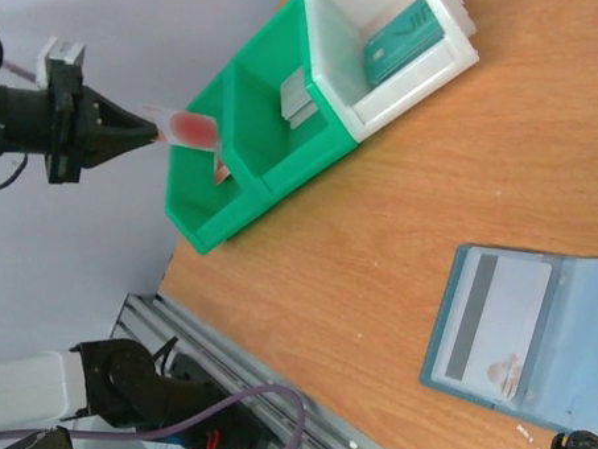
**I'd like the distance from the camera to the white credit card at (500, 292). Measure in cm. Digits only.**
33.0

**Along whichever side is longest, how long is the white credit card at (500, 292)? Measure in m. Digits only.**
0.093

